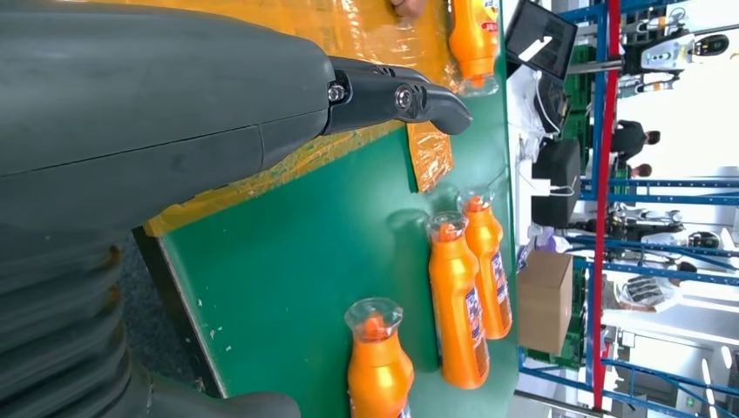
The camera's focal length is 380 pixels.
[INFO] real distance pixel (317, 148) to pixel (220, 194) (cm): 11.2
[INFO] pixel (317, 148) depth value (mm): 364
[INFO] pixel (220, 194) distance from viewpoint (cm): 28.6
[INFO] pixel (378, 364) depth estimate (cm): 40.1
